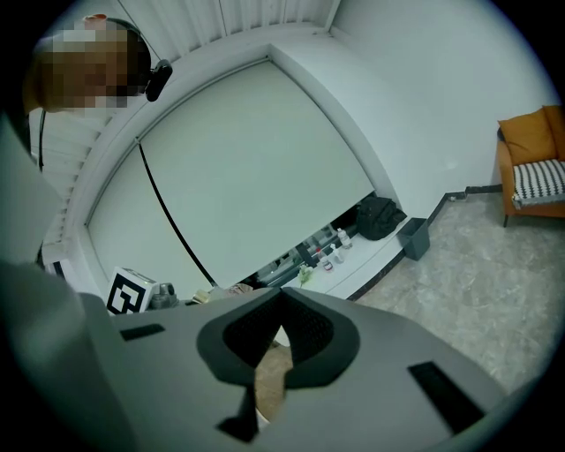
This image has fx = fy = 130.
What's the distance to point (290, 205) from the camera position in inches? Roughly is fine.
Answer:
It's about 43 inches away.
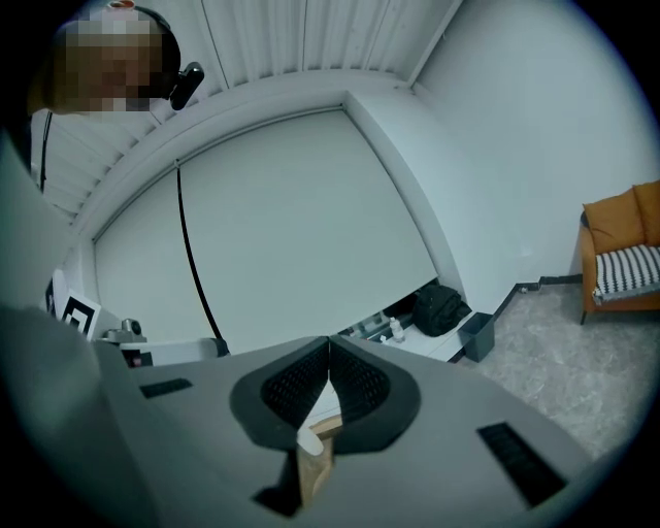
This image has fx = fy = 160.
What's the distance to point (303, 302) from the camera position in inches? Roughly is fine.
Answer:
It's about 40 inches away.
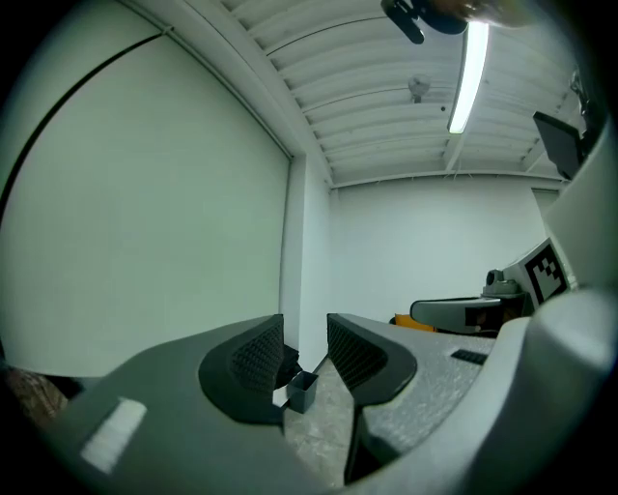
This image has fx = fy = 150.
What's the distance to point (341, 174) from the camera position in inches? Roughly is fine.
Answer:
It's about 96 inches away.
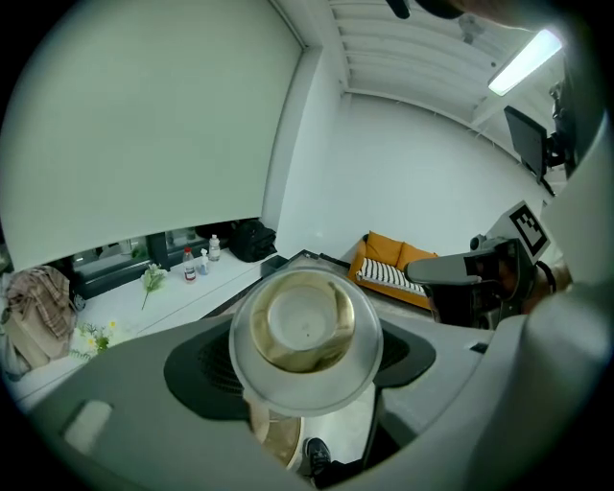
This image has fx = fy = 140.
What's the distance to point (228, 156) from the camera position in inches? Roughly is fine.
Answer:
It's about 33 inches away.
